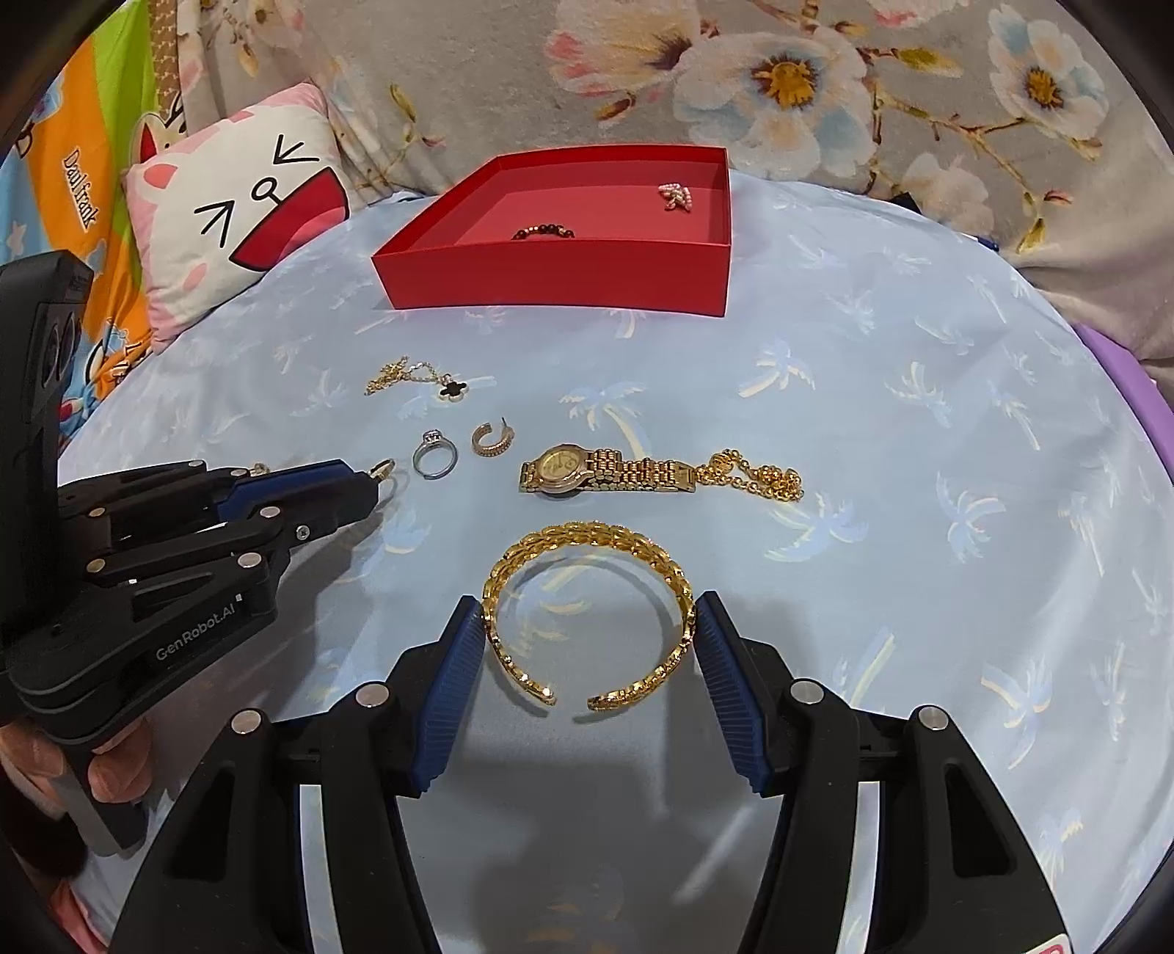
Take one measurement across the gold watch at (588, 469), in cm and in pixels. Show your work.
Physical size ≈ 6.7 cm
Endpoints: (521, 471), (690, 466)
Apparent size = sqrt((690 - 521)^2 + (471 - 466)^2) = 169 px
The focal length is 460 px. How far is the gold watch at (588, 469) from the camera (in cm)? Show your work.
Depth = focal length * physical size / apparent size = 460 * 6.7 / 169 = 18.2 cm
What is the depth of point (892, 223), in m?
0.304
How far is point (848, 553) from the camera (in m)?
0.147
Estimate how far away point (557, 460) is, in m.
0.178
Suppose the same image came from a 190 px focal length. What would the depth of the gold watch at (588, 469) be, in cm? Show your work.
Depth = focal length * physical size / apparent size = 190 * 6.7 / 169 = 7.5 cm
